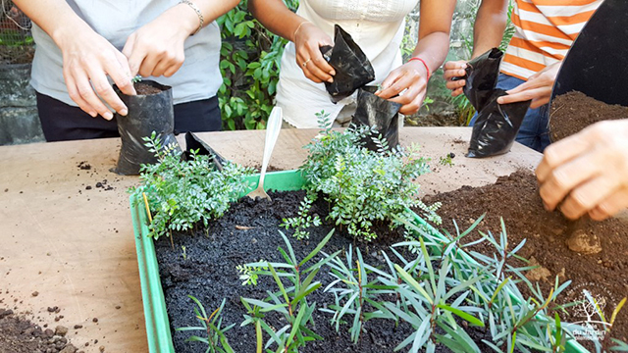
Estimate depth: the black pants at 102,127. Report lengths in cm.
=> 122.5 cm
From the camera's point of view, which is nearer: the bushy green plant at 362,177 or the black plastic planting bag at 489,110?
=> the bushy green plant
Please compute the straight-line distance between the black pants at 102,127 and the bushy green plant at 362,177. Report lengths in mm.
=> 656 mm
